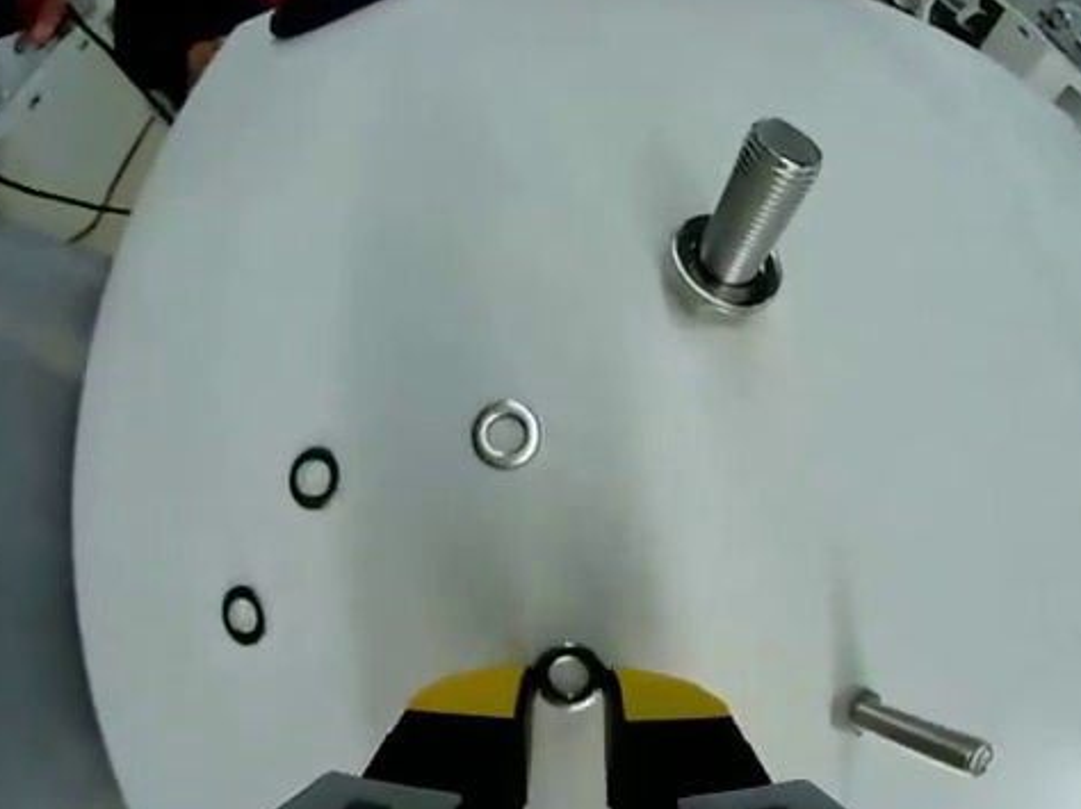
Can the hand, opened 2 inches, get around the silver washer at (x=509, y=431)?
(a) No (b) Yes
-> b
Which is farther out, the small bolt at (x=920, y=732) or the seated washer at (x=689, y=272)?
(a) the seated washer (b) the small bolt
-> a
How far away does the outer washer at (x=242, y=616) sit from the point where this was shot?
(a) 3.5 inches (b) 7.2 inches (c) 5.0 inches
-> c
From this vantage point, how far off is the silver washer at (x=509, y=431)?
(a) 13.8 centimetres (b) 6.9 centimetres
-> a
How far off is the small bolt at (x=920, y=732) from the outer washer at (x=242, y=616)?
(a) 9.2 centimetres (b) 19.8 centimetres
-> b
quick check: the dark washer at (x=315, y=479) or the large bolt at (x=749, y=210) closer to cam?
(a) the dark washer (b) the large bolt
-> b
